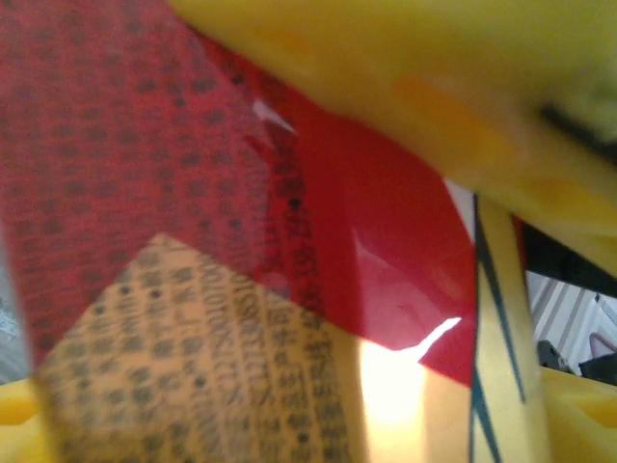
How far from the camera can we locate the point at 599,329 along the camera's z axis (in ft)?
1.93

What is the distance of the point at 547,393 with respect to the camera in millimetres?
71

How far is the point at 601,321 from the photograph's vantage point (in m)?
0.60

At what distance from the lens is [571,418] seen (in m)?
0.06

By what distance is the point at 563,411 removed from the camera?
0.214 ft

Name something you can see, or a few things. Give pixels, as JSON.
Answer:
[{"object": "label", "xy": [193, 241]}]
